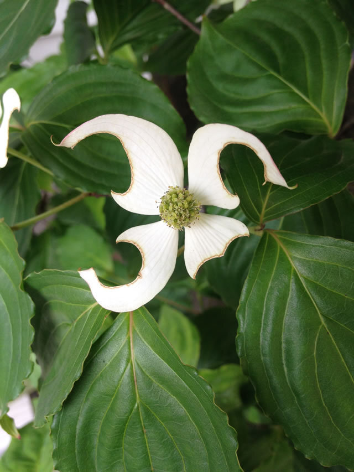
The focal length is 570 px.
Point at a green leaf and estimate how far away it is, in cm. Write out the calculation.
Location: (140, 409)
Opposite edges: (75, 384), (236, 444)
Size in the image = sqrt((236 - 75)^2 + (444 - 384)^2) = 172 px
True size: about 4.3 cm
Distance from the camera = focal length * true size / size in the image = 570 * 4.3 / 172 = 14.2 cm
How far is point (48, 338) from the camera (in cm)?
16.4
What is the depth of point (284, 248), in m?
0.14
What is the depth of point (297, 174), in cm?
14.5
